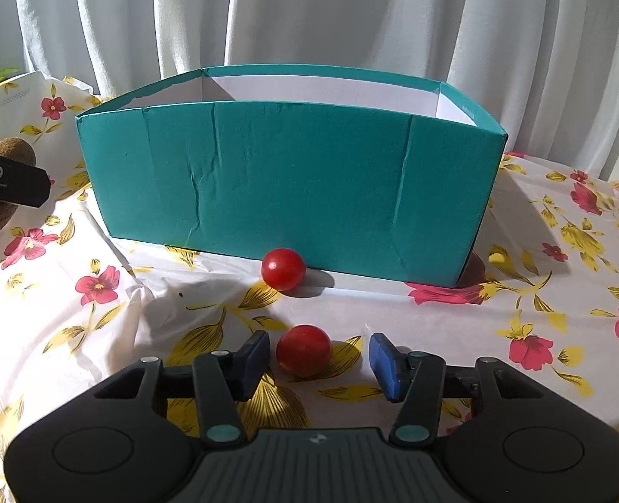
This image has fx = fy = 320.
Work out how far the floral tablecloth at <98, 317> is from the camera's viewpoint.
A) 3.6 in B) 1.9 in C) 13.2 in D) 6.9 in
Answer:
D) 6.9 in
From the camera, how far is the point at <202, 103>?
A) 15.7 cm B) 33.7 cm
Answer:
A) 15.7 cm
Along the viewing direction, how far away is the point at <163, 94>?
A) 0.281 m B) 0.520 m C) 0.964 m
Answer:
A) 0.281 m
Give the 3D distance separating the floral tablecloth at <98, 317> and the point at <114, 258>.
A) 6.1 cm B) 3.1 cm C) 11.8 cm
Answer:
A) 6.1 cm
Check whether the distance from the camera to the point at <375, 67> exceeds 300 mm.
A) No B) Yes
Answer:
B) Yes
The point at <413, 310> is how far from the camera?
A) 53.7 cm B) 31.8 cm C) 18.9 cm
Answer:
C) 18.9 cm
